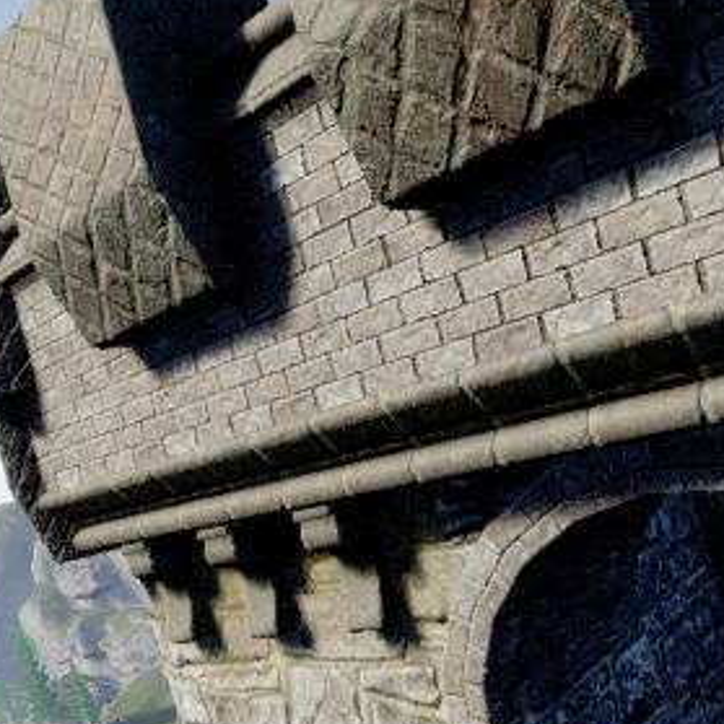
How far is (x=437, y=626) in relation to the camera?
4857mm

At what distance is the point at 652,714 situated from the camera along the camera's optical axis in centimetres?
593

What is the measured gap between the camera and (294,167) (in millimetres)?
4598

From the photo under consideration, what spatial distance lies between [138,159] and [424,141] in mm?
1710

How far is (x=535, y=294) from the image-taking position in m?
3.68

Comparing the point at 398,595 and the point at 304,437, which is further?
the point at 398,595

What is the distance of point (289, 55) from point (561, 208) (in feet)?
5.79

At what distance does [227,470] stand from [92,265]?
143 centimetres

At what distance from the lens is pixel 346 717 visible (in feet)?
18.0

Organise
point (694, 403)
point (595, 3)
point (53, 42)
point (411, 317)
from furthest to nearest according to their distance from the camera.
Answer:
point (53, 42)
point (411, 317)
point (694, 403)
point (595, 3)

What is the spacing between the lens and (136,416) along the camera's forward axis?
585cm

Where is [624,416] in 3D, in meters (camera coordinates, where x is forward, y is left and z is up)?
(3.50, -1.15, -0.24)

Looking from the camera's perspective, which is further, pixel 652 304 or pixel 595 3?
pixel 652 304

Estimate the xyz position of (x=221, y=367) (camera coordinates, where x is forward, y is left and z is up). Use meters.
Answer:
(5.18, 0.82, -0.06)

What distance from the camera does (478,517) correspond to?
15.0ft

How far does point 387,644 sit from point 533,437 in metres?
2.07

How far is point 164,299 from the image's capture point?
4983 millimetres

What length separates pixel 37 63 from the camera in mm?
5118

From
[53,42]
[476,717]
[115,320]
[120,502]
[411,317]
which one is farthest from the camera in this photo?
[120,502]

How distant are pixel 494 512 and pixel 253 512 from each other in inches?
63.2

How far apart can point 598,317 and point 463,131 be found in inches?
36.9

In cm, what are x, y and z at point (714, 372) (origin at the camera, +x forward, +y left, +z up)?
(328, -145, -5)

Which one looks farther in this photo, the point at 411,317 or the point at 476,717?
the point at 476,717
